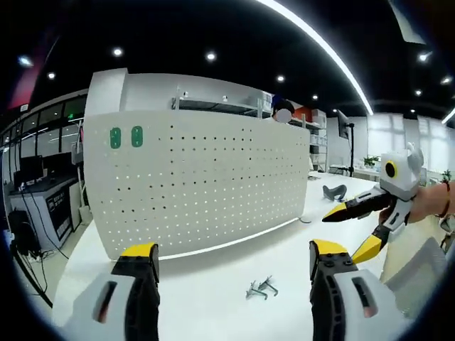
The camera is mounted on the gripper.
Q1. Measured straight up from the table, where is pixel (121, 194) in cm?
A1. around 19.4 cm

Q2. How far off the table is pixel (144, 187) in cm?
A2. around 20.5 cm

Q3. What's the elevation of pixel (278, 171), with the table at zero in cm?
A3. around 21.3 cm

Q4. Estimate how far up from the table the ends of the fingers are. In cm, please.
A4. around 21.2 cm

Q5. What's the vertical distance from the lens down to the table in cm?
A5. around 28.2 cm

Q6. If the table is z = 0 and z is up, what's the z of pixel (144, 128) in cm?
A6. around 33.1 cm

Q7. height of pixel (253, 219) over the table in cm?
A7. around 6.9 cm

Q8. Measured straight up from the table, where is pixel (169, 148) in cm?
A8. around 28.6 cm

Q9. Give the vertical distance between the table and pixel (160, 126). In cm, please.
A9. around 33.3 cm

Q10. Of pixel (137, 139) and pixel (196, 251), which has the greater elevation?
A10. pixel (137, 139)

